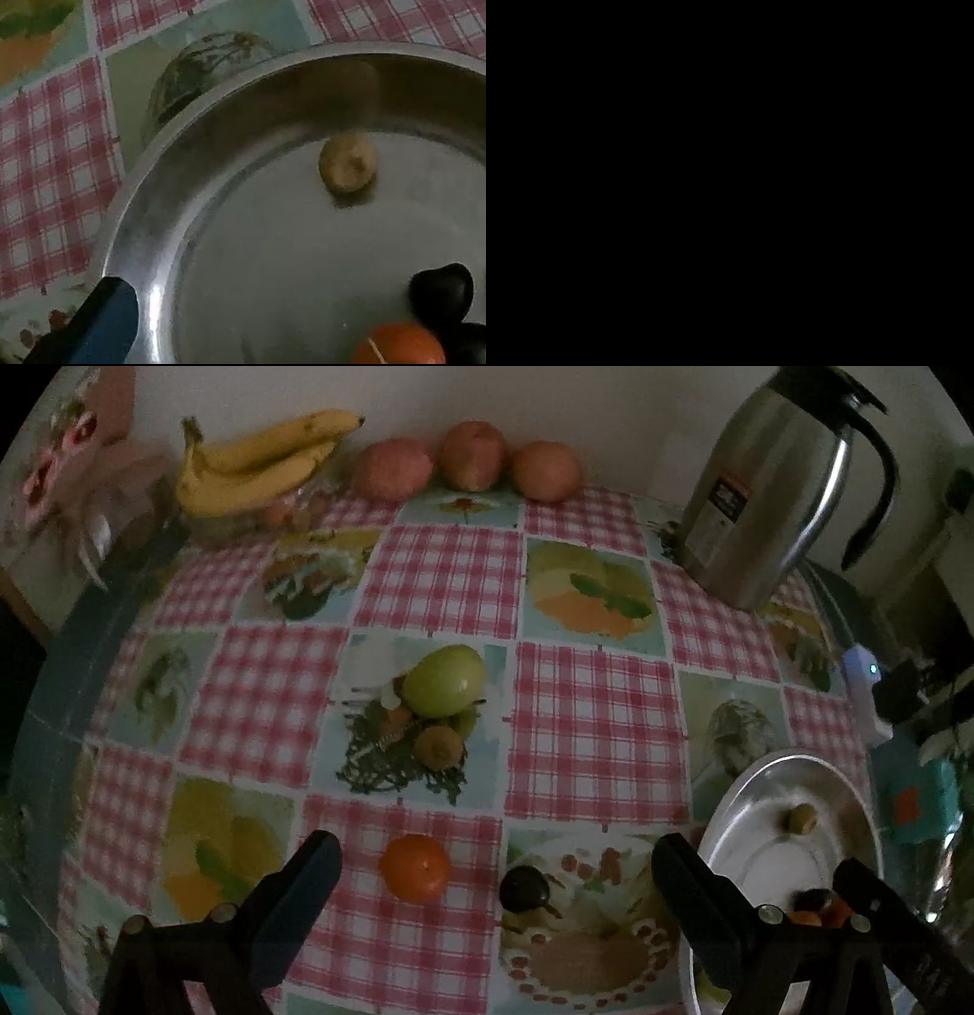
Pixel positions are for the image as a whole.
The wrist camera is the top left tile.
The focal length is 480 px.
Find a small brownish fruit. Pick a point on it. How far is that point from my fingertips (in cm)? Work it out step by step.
Where the fingertips would meet: at (318, 282), depth ≈ 12.9 cm
Small brownish fruit: at (349, 162), depth ≈ 19.8 cm
Forward = object depth - fingertip depth = 19.8 - 12.9 = 6.9 cm
Right of the fingertips ≈ 1.4 cm
Down from the fingertips ≈ -3.2 cm
Straight-line distance = sqrt(forward^2 + right^2 + down^2) = sqrt(6.9^2 + 1.4^2 + (-3.2)^2) = 7.7 cm
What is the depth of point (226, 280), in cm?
20.6
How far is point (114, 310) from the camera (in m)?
0.10
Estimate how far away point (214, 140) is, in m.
0.21
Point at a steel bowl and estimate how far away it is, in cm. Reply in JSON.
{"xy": [161, 209], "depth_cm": 20.3}
